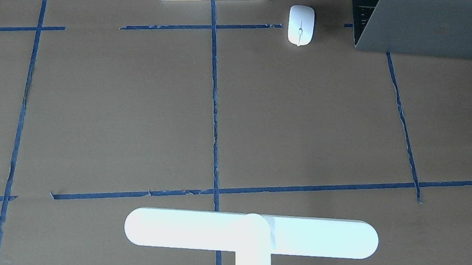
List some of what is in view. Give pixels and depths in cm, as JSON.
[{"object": "white computer mouse", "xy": [300, 31], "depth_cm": 97.3}]
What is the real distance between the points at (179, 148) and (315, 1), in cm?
49.9
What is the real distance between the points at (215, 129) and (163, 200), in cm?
18.1
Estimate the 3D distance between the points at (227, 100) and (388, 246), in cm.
43.5
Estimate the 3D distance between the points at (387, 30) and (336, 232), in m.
0.583
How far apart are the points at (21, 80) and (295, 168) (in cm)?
61.3
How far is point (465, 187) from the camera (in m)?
0.855
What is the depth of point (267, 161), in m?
0.866
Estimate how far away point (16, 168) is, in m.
0.840
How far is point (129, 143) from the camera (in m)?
0.871
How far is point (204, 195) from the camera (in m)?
0.831
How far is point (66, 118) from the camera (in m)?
0.883
